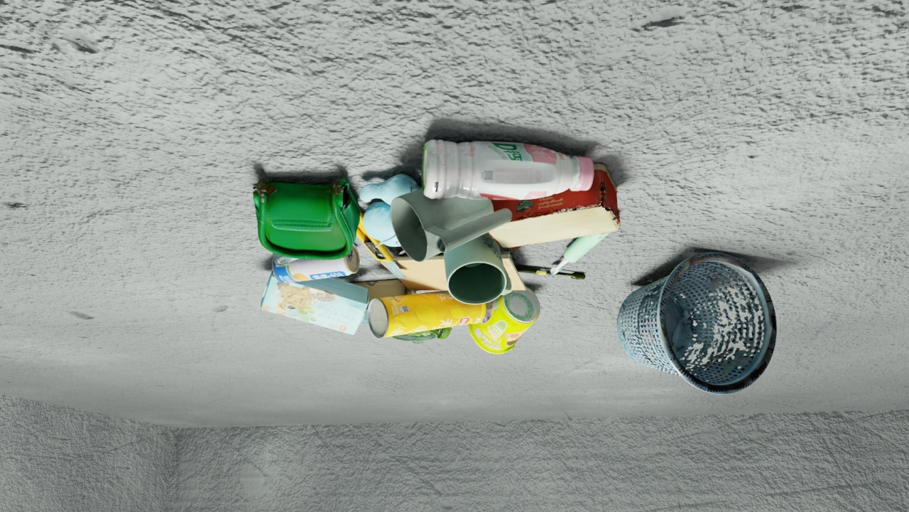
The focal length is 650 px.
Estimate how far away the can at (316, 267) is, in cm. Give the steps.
Opposite edges: (273, 270), (359, 260)
Physical span ≈ 14.0 cm
Span in pixels = sqrt((359 - 273)^2 + (270 - 260)^2) = 87 px
Distance from the camera = focal length * physical span / span in pixels = 650 * 14.0 / 87 = 104.6 cm
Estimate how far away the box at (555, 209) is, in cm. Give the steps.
Opposite edges: (490, 232), (619, 212)
Physical span ≈ 17.0 cm
Span in pixels = sqrt((619 - 490)^2 + (232 - 212)^2) = 131 px
Distance from the camera = focal length * physical span / span in pixels = 650 * 17.0 / 131 = 84.4 cm
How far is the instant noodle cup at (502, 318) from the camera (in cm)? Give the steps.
Opposite edges: (479, 346), (536, 296)
Physical span ≈ 14.5 cm
Span in pixels = sqrt((536 - 479)^2 + (346 - 296)^2) = 76 px
Distance from the camera = focal length * physical span / span in pixels = 650 * 14.5 / 76 = 124.0 cm
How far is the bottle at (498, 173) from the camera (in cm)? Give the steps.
Opposite edges: (421, 167), (594, 169)
Physical span ≈ 20.0 cm
Span in pixels = sqrt((594 - 421)^2 + (169 - 167)^2) = 173 px
Distance from the camera = focal length * physical span / span in pixels = 650 * 20.0 / 173 = 75.1 cm
